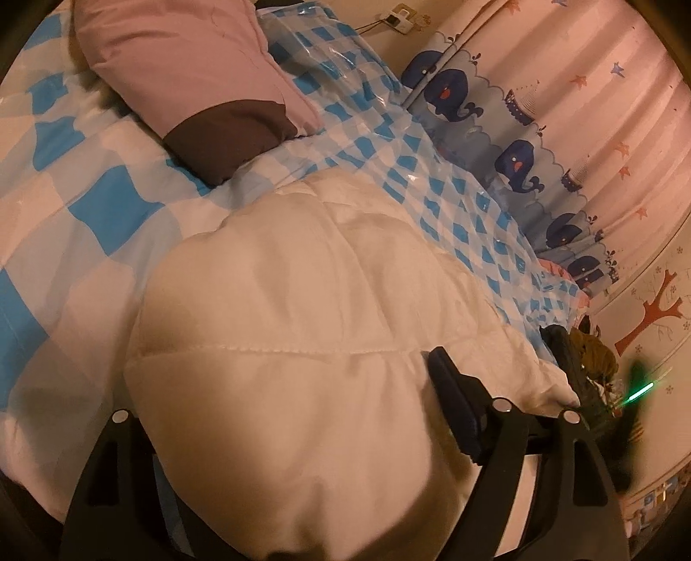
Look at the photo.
**Question:** Let me know the depth of the surface at <269, 152>. Roughly is fine.
**Answer:** Approximately 27 cm.

**Question:** Which is nearer in depth, the surface at <548, 291> or the surface at <151, 256>?
**Answer:** The surface at <151, 256> is in front.

**Question:** distance from the surface at <329, 95> to the surface at <553, 294>? Roughly is fine.
**Answer:** It comes to 120 cm.

**Question:** The surface at <548, 291> from the surface at <269, 152>, distance? Roughly is fine.
**Answer:** About 123 cm.

